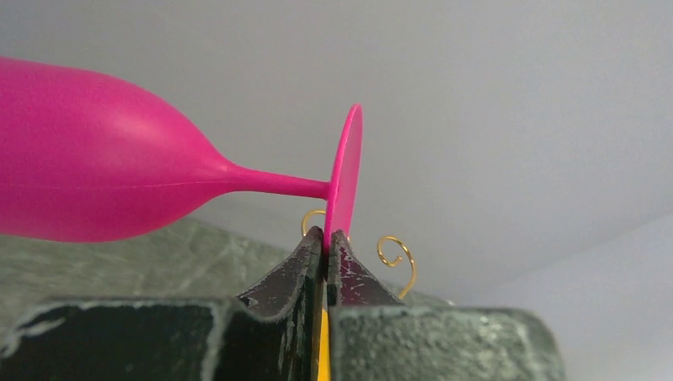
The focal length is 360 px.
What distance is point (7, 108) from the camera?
0.122 meters

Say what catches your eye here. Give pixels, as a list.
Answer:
- pink wine glass (89, 170)

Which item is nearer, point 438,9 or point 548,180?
point 438,9

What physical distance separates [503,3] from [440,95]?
129mm

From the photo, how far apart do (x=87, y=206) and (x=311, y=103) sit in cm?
37.1

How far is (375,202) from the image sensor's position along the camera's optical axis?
26.13 inches

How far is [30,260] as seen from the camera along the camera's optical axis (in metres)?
0.455

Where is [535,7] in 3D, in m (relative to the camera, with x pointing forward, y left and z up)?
(0.404, -0.227, 0.208)

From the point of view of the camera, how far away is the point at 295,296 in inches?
3.07

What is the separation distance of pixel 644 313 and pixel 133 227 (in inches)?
38.60

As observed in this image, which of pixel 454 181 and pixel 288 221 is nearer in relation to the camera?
pixel 454 181

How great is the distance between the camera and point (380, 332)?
0.105 ft

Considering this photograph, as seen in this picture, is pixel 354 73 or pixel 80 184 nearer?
pixel 80 184

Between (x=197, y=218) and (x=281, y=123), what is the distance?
26.2 cm

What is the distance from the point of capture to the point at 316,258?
0.108 m

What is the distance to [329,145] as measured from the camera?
21.43 inches

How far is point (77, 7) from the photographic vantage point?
0.365 metres

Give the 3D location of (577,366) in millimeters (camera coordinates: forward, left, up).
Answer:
(803, -547, -399)
